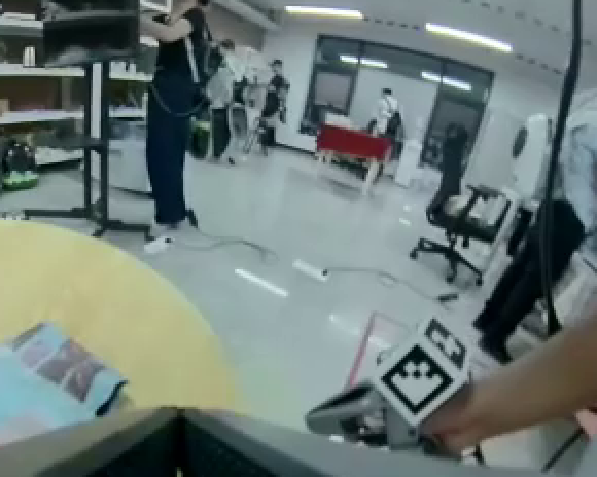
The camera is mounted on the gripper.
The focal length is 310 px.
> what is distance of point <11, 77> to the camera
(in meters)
1.891 m
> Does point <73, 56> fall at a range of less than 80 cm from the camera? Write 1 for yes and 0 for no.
0
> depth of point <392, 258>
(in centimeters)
263.1 cm
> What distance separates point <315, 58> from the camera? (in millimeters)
6110 mm
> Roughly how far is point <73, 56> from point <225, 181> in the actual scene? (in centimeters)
221.9 cm
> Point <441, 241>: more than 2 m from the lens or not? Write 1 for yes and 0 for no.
1
